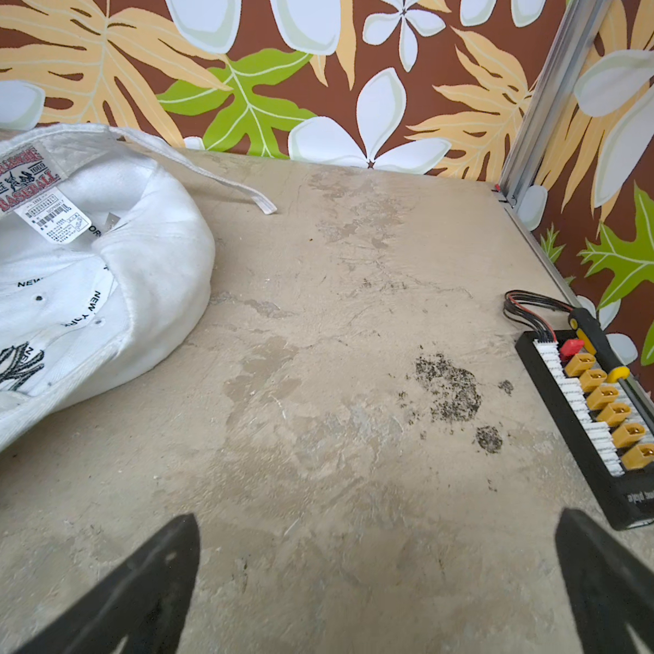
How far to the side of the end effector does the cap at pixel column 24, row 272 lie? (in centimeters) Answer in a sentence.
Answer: The left-right offset of the cap at pixel column 24, row 272 with respect to the end effector is 26.3 centimeters to the left.
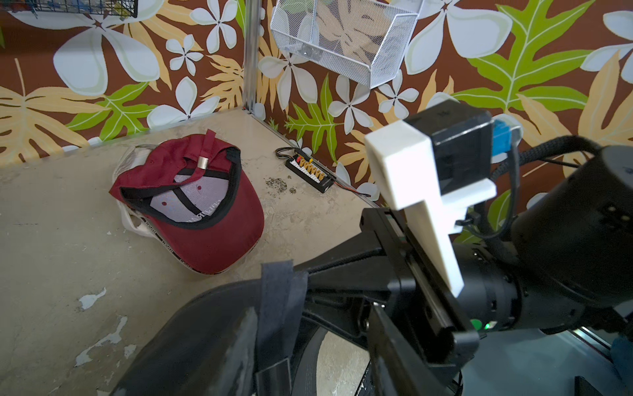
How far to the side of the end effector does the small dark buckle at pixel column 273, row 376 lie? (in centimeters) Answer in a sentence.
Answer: The left-right offset of the small dark buckle at pixel column 273, row 376 with respect to the end effector is 2.2 centimeters to the left.
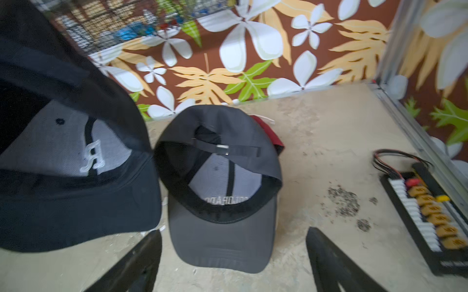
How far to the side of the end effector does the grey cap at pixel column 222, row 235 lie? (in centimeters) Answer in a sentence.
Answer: The left-right offset of the grey cap at pixel column 222, row 235 with respect to the end effector is 1.8 centimeters to the left.
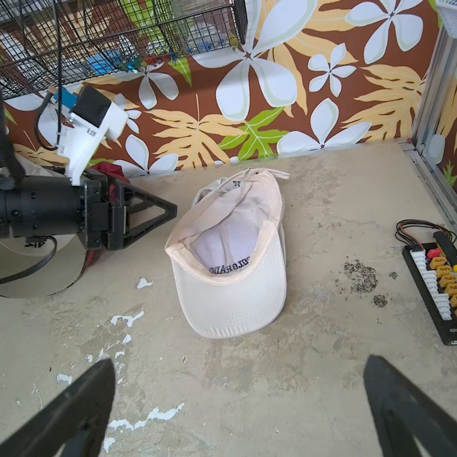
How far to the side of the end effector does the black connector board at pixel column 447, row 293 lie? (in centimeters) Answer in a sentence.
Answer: The left-right offset of the black connector board at pixel column 447, row 293 with respect to the end effector is 28.0 centimeters to the right.
